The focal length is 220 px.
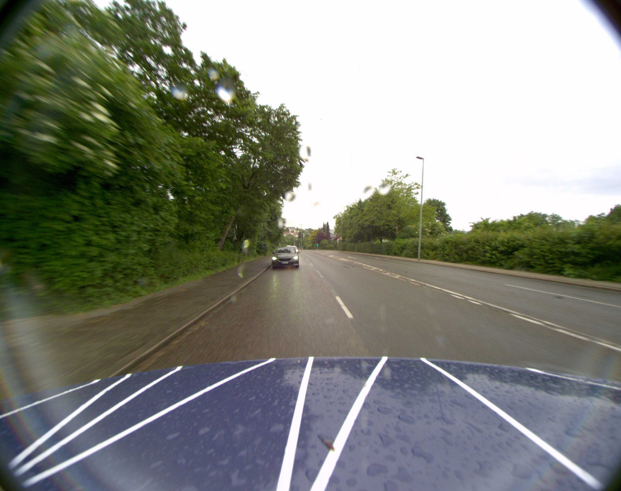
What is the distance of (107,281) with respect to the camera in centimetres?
492

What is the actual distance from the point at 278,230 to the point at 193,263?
28454 mm

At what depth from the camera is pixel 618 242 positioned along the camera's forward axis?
908 centimetres

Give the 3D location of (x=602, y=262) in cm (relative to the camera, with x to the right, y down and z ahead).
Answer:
(1346, 67, 1010)

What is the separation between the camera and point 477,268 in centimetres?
1536

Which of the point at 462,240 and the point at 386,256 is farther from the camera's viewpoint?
the point at 386,256

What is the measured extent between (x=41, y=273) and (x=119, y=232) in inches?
52.1

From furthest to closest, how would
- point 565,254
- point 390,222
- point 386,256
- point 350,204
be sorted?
1. point 350,204
2. point 390,222
3. point 386,256
4. point 565,254

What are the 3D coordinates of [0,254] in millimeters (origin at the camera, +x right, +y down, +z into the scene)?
(-5215, 109, 3656)

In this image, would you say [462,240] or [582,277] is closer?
[582,277]

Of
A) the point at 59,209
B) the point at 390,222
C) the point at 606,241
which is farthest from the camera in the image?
the point at 390,222

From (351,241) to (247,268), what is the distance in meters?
46.3

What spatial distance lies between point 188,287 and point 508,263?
60.2 ft

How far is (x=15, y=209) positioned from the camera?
351cm

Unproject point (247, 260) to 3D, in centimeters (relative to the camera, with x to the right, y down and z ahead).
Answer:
(-540, 105, 1827)

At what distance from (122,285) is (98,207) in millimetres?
2356

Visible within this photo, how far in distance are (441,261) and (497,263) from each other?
585 cm

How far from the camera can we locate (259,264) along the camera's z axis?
18187mm

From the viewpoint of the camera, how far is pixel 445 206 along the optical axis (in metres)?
54.1

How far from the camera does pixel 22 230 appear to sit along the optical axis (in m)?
3.63

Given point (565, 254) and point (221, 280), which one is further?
point (565, 254)

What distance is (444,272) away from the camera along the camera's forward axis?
1325cm

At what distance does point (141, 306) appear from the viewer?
18.3 ft
